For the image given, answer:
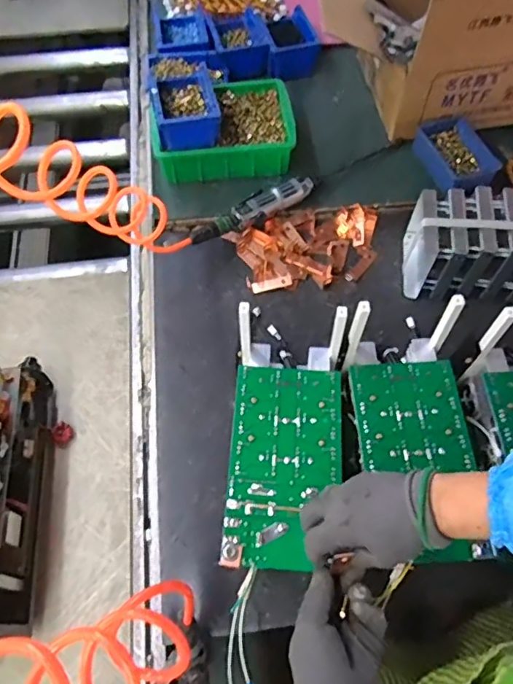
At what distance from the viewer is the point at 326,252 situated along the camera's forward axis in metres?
0.879

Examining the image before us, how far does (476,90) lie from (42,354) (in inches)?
33.71

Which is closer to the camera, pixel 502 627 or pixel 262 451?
pixel 262 451

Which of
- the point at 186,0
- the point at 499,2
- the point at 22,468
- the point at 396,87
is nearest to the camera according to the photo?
the point at 22,468

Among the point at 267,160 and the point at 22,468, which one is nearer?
the point at 22,468

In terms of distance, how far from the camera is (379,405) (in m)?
0.609

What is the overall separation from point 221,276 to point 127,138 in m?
0.420

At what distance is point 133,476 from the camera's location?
28.33 inches

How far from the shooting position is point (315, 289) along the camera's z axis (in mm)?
849

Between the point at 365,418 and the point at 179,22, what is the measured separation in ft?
3.203

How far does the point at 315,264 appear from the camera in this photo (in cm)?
87.0

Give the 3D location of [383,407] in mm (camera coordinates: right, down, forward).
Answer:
(149, 77, 608)

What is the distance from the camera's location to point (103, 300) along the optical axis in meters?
0.851

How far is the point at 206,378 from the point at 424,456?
1.105ft

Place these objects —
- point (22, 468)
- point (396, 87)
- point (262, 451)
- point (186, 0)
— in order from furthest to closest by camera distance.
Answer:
point (186, 0)
point (396, 87)
point (22, 468)
point (262, 451)

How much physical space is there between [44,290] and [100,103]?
498 millimetres

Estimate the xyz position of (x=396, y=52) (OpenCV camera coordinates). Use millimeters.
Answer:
(227, -471, 844)

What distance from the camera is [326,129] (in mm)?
1050

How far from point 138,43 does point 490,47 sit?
0.758m

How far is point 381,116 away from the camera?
1018 millimetres

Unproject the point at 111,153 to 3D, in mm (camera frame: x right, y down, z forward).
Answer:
(-292, -378, 1043)

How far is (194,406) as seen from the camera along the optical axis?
760 mm

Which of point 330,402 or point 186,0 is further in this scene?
point 186,0
